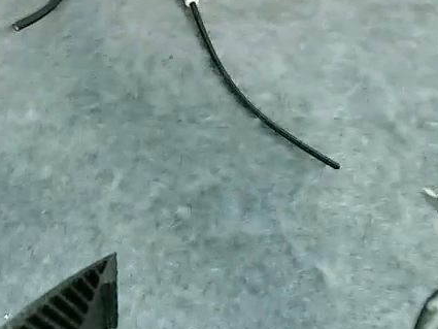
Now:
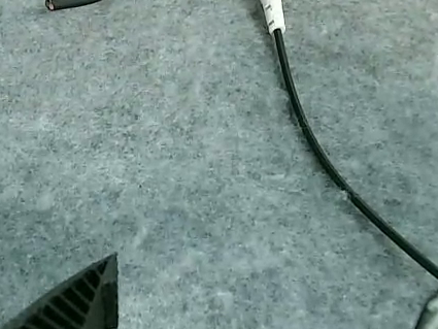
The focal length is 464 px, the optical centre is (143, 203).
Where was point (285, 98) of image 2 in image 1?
[207, 56]
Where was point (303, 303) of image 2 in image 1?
[240, 205]
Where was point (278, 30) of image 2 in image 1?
[193, 3]
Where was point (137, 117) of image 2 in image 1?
[99, 95]
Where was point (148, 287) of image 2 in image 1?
[130, 216]
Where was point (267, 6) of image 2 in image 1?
out of view
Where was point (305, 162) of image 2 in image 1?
[229, 102]
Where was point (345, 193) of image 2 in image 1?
[260, 118]
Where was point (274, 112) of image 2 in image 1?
[200, 69]
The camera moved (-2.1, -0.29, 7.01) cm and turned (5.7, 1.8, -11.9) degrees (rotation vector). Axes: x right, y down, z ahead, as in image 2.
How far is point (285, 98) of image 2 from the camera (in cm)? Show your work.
In image 1: (207, 56)
Lens distortion: small
Corrected for the turn = (207, 56) rotated by (-5.7, -1.8, 11.9) degrees = (214, 120)
Parallax in x = 214 - 285 = -71 px
Pixels from centre = 214 - 143 = 71 px
Depth = (focal length · move right - pixels from centre · move ahead) / parallax = (464 · (-2.1) - 71 · 7.01) / (-71) = (-974.4 - 497.71) / (-71) = -1472.11 / (-71) = 20.7 cm
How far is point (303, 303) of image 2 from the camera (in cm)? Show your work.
In image 1: (240, 205)
Lens distortion: small
Corrected for the turn = (240, 205) rotated by (-5.7, -1.8, 11.9) degrees = (218, 269)
Parallax in x = 218 - 303 = -85 px
Pixels from centre = 218 - 143 = 75 px
Depth = (focal length · move right - pixels from centre · move ahead) / parallax = (464 · (-2.1) - 75 · 7.01) / (-85) = (-974.4 - 525.75) / (-85) = -1500.15 / (-85) = 17.6 cm
